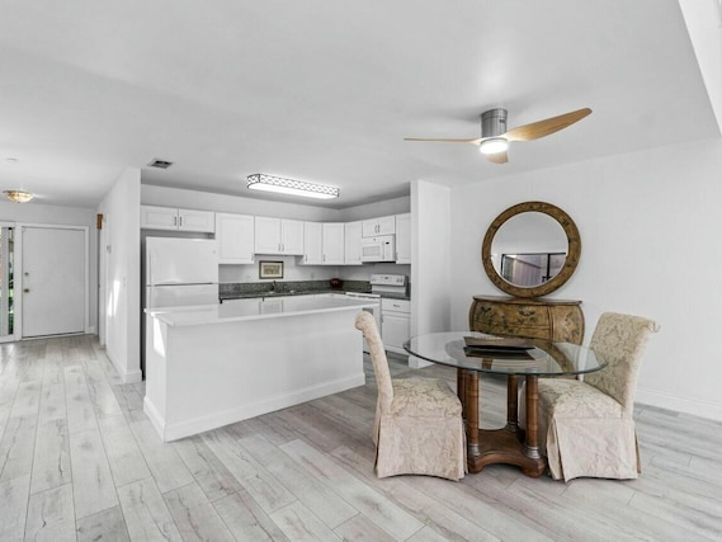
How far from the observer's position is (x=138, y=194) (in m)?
4.17

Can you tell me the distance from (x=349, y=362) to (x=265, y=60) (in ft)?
9.65

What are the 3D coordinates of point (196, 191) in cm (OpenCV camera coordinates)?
(-238, -115, 537)

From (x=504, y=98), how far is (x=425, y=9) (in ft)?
3.43

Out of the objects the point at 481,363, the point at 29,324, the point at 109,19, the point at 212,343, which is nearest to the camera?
the point at 109,19

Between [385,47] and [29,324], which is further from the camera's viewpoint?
[29,324]

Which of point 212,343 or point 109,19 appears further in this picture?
point 212,343

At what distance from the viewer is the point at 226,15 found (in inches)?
62.9

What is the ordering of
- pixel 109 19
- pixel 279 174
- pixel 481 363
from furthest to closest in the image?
pixel 279 174
pixel 481 363
pixel 109 19

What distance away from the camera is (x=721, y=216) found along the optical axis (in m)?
3.24

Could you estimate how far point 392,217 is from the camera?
555cm

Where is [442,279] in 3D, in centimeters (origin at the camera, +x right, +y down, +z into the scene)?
(108, 12, 506)

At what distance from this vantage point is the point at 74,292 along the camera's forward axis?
6778 millimetres

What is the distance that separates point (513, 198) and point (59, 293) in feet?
25.0

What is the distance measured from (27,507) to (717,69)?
215 inches

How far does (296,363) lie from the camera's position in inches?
139

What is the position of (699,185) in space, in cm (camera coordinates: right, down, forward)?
(293, -73, 333)

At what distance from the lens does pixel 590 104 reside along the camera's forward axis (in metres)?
2.56

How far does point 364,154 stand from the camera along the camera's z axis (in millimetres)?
3693

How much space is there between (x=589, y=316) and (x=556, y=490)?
2.27m

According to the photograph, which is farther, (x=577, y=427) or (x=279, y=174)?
(x=279, y=174)

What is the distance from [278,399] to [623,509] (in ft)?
8.26

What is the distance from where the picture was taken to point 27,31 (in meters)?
1.69
